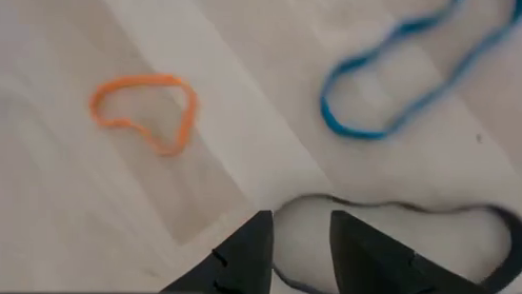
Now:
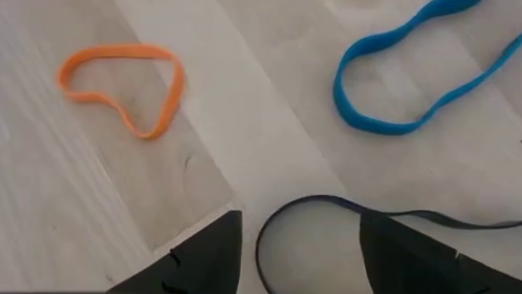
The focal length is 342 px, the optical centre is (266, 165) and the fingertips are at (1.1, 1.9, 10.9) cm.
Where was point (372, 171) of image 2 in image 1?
[356, 170]
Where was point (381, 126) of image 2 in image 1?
[361, 133]
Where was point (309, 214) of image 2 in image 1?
[305, 209]
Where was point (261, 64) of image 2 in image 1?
[259, 86]
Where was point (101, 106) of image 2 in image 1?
[128, 130]
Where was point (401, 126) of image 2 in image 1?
[378, 133]
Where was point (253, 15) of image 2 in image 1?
[249, 43]
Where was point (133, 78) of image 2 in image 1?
[152, 104]
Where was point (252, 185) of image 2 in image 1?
[257, 187]
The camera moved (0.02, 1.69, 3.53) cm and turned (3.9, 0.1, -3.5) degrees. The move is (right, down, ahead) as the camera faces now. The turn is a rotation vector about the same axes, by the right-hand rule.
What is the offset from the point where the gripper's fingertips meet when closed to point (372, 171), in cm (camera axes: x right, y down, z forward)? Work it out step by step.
Match in image 1: (356, 170)
Lens distortion: small
Corrected for the turn = (356, 170) rotated by (-3.9, -0.1, 3.5) degrees = (355, 199)
Disparity in y = 199 - 171 = 28 px
Pixels from centre = 199 - 165 = 34 px
Depth = (focal length × move down - pixels from centre × move ahead) / disparity = (342 × 1.69 - 34 × 3.53) / 28 = (577.98 - 120.02) / 28 = 457.96 / 28 = 16.4 cm
Right of the camera = (x - centre x) × depth / focal length = (372 - 266) × 16.4 / 342 = 5.1 cm
Down from the camera = (y - centre y) × depth / focal length = (171 - 165) × 16.4 / 342 = 0.3 cm
Offset = (right, down, depth) - fingertips = (5.1, 0.3, 16.4) - (1.1, 1.9, 10.9) = (4.0, -1.6, 5.5) cm
If I closed now, would that point be between the fingertips? no
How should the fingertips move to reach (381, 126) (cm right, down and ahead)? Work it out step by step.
Match in image 1: (361, 133)
Lens distortion: small
Corrected for the turn = (361, 133) rotated by (-3.9, -0.1, 3.5) degrees = (361, 162)
Disparity in y = 162 - 126 = 36 px
Pixels from centre = 162 - 165 = -3 px
Depth = (focal length × move down - pixels from centre × move ahead) / disparity = (342 × 1.69 - (-3) × 3.53) / 36 = (577.98 - (-10.59)) / 36 = 588.57 / 36 = 16.3 cm
Right of the camera = (x - centre x) × depth / focal length = (381 - 266) × 16.3 / 342 = 5.5 cm
Down from the camera = (y - centre y) × depth / focal length = (126 - 165) × 16.3 / 342 = -1.9 cm
Offset = (right, down, depth) - fingertips = (5.5, -1.9, 16.3) - (1.1, 1.9, 10.9) = (4.4, -3.8, 5.4) cm
If I closed now, would that point be between the fingertips? no
